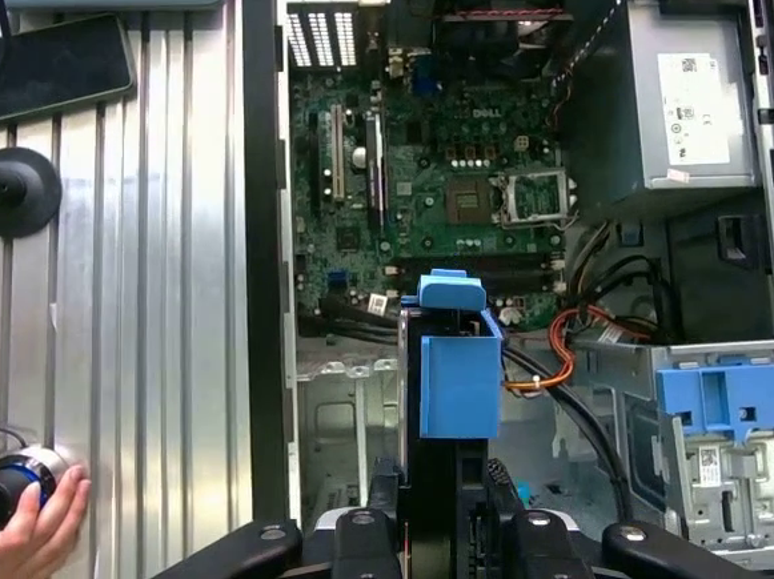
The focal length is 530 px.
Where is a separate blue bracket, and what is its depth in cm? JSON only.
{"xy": [733, 402], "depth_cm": 32.5}
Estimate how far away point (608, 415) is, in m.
0.398
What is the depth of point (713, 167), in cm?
35.2
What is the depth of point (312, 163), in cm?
47.3
